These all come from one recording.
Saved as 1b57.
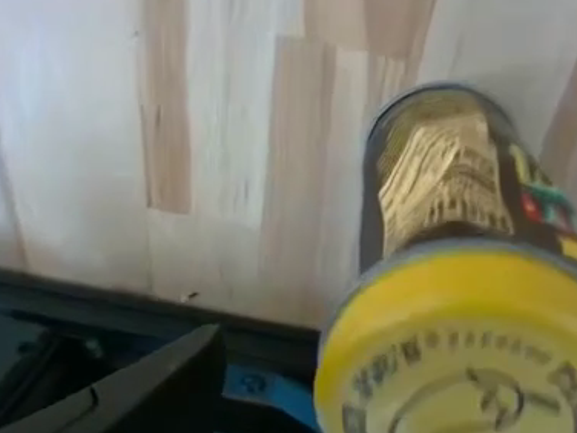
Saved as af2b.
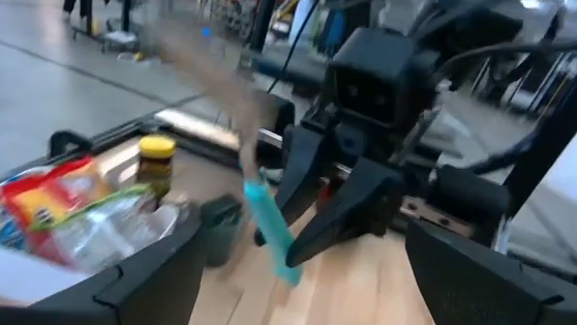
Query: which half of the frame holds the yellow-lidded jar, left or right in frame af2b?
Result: left
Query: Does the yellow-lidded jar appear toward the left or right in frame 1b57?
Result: right
